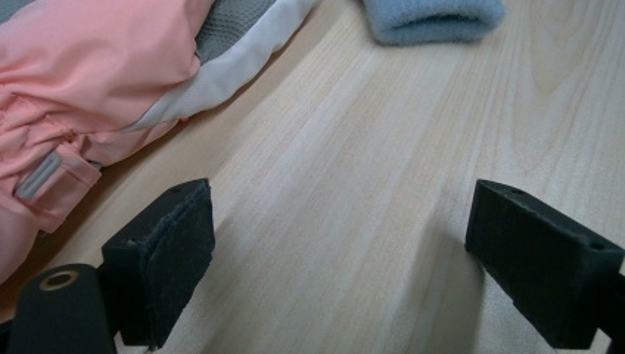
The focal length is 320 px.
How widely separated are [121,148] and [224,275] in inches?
1.96

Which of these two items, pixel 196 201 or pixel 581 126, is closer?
pixel 196 201

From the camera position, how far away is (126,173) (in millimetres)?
114

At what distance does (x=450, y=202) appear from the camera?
0.11 m

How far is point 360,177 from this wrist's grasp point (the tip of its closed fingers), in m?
0.009

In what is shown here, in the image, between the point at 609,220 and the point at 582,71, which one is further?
the point at 582,71

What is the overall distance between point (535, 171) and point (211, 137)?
119 millimetres

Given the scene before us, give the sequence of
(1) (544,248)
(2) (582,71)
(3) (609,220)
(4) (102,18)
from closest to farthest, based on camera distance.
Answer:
(1) (544,248) → (4) (102,18) → (3) (609,220) → (2) (582,71)

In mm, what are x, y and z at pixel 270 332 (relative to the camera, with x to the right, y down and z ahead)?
(-11, 44, 90)

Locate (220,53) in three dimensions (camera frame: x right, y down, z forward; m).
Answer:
(-0.032, -0.044, 0.114)

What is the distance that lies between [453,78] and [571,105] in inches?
1.85

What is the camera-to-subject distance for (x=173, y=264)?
68 mm

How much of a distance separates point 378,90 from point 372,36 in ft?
0.11

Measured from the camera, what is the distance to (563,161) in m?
0.12

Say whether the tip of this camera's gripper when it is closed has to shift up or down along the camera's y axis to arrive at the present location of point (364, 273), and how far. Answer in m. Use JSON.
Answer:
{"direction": "down", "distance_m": 0.023}

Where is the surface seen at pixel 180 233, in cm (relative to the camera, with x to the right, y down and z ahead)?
(-2.9, 1.3, 7.1)

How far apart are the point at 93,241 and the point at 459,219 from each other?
11.9cm

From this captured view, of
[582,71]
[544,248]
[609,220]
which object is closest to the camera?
[544,248]

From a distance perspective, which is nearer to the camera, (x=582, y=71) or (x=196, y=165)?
(x=196, y=165)

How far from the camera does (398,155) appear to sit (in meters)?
0.12

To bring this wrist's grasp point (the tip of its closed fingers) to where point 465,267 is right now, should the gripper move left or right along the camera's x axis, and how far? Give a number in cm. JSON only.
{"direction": "right", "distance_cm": 3.7}

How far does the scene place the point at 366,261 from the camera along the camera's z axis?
3.91 inches

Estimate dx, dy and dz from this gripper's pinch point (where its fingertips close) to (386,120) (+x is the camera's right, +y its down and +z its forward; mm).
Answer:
(19, -29, 12)

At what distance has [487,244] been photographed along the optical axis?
7.9cm

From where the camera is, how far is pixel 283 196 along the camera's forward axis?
0.359 ft

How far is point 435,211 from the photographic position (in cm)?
10.7
